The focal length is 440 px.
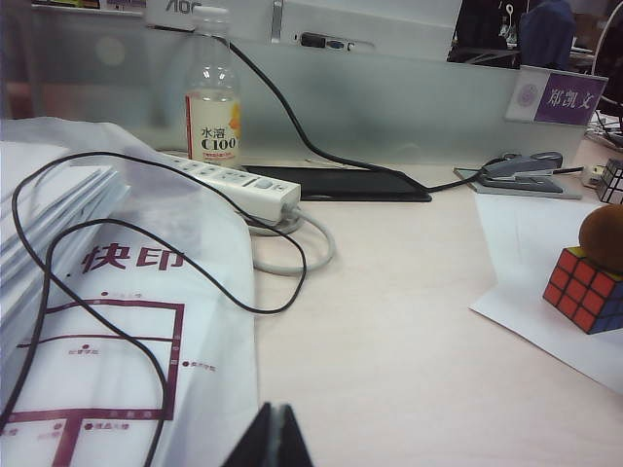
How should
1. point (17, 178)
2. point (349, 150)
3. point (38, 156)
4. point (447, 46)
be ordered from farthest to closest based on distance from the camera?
point (447, 46) → point (349, 150) → point (38, 156) → point (17, 178)

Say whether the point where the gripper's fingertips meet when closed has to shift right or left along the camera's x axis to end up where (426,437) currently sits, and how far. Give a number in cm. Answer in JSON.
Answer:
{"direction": "right", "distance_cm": 7.6}

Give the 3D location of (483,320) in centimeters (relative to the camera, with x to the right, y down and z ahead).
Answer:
(14.4, 7.6, 39.1)

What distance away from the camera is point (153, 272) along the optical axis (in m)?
0.334

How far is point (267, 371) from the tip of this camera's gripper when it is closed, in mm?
222

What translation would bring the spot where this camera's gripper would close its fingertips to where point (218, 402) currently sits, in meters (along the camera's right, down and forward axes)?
(-0.052, 0.063, 0.172)

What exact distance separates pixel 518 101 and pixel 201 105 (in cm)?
51.6

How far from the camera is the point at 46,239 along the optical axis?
0.283 m

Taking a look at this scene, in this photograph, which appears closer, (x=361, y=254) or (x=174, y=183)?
(x=174, y=183)

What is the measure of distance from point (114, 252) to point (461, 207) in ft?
1.457

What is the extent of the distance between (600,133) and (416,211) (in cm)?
79.7

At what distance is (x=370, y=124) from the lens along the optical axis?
0.699 m

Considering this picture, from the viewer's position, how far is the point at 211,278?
1.119 feet

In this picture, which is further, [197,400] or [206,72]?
[206,72]

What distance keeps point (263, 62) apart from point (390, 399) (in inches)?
18.97

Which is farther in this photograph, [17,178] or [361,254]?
[361,254]

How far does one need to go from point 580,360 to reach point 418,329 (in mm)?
132

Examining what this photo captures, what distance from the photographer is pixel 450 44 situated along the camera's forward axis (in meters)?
0.790

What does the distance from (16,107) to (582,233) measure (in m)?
0.597

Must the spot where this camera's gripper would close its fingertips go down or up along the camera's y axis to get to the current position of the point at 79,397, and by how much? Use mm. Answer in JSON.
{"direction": "down", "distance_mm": 48}

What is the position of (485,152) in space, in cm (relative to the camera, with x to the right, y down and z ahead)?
(28.8, -14.4, 77.2)

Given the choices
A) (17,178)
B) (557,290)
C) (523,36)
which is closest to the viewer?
(17,178)

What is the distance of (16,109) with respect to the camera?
0.496 m

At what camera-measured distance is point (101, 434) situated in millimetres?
219

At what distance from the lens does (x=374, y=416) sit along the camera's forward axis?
28.7 cm

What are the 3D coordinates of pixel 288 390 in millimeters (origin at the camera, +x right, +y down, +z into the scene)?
(-21, 104, 295)

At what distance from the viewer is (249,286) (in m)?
0.358
